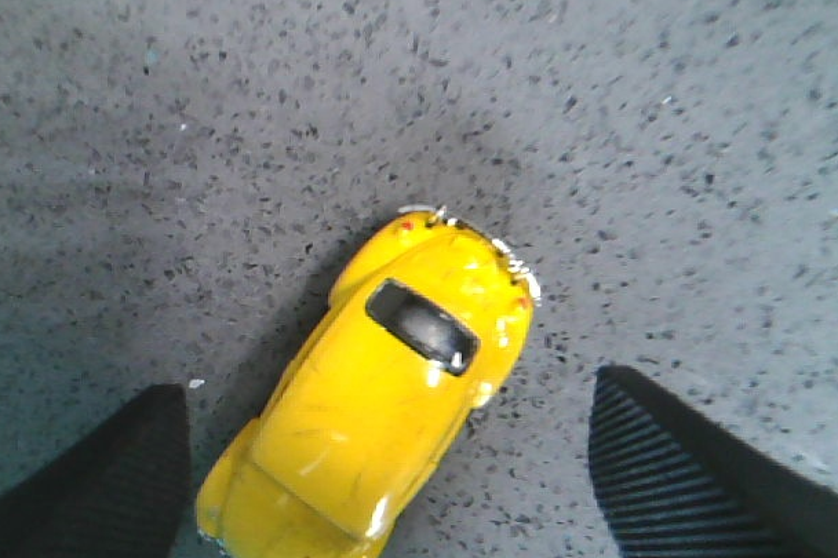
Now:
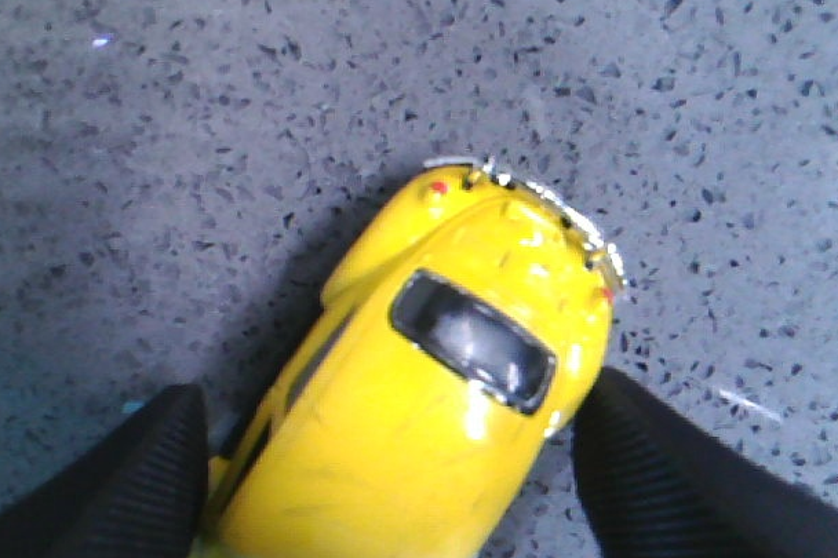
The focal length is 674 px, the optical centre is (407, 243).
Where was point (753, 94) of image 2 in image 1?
[630, 164]
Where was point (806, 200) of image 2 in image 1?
[674, 239]
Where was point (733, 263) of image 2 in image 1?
[624, 284]
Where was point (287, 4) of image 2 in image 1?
[310, 102]
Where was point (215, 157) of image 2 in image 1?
[259, 204]
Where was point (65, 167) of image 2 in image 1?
[158, 210]
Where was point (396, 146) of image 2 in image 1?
[383, 198]
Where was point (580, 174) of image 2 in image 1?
[512, 218]
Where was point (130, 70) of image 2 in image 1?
[204, 146]
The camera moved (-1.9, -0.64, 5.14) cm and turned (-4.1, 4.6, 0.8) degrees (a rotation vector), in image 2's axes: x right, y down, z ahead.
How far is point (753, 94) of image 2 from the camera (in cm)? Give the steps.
Match in image 1: (630, 164)
Lens distortion: small
With the camera's turn undone = (630, 164) rotated by (4.1, -4.6, -0.8) degrees = (572, 114)
Shift in x = 572 - 753 = -181 px
Pixels from centre = 572 - 407 = 165 px
Depth = (focal length · move right - pixels from centre · move ahead) / shift = (674 · (-1.9) - 165 · 5.14) / (-181) = (-1280.6 - 848.1) / (-181) = -2128.7 / (-181) = 11.8 cm
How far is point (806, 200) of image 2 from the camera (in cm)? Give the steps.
Match in image 1: (674, 239)
Lens distortion: small
With the camera's turn undone = (674, 239) rotated by (4.1, -4.6, -0.8) degrees = (613, 188)
Shift in x = 613 - 806 = -193 px
Pixels from centre = 613 - 407 = 206 px
Depth = (focal length · move right - pixels from centre · move ahead) / shift = (674 · (-1.9) - 206 · 5.14) / (-193) = (-1280.6 - 1058.84) / (-193) = -2339.44 / (-193) = 12.1 cm
